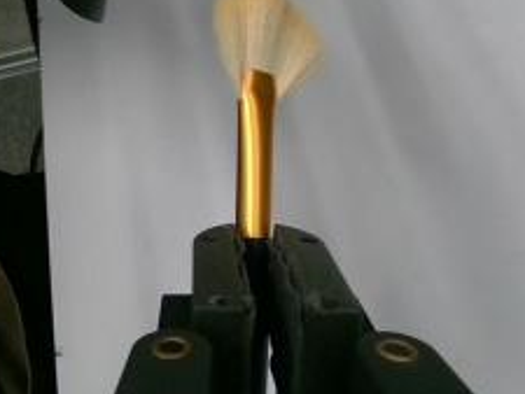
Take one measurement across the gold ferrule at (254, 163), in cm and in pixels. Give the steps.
Physical size ≈ 3.0 cm
Opposite edges: (253, 239), (257, 71)
Apparent size = √((257 − 253)² + (239 − 71)²) = 168 px
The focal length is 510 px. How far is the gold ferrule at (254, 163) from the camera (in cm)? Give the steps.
Distance = focal length × physical size ÷ apparent size = 510 × 3.0 ÷ 168 = 9.1 cm
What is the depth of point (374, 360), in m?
0.066
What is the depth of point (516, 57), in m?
0.239
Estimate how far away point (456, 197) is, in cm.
21.2
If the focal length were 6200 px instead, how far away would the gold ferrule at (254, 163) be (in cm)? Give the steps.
Distance = focal length × physical size ÷ apparent size = 6200 × 3.0 ÷ 168 = 110.7 cm
